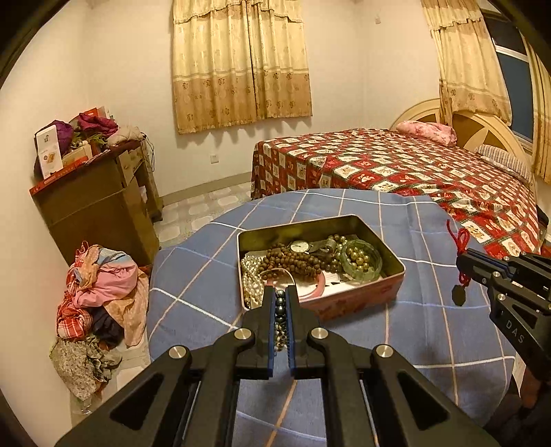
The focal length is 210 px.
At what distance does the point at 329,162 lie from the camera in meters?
0.785

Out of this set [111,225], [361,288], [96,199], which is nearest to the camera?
[361,288]

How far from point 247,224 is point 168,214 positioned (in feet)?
5.901

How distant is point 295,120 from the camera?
2.252 metres

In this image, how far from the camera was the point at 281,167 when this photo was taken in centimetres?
113.2

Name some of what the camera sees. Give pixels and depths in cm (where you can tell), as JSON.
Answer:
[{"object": "round table", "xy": [430, 337], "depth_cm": 18.7}, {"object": "pearl strand", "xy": [251, 279]}, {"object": "open tin", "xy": [389, 256], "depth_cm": 26.3}, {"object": "watch", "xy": [299, 247], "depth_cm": 33.4}, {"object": "bed", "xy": [413, 169], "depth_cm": 67.9}, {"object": "dark pendant", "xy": [459, 295]}]

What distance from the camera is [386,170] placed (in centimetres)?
65.7

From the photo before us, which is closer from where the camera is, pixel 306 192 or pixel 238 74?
pixel 306 192

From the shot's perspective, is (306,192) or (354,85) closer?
(306,192)

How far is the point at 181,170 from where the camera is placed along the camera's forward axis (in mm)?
2003

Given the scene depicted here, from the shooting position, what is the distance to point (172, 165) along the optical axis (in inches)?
75.93

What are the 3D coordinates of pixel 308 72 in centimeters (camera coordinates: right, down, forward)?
(35.0, -190.9, 189.6)

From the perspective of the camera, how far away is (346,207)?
454mm

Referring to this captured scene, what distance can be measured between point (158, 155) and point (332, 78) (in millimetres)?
2266

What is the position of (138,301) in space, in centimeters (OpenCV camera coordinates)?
(-71.1, 33.1, 88.1)

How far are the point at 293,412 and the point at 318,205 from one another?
40.3 centimetres

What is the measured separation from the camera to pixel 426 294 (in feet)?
0.792

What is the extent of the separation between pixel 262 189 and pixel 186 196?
3.495 feet
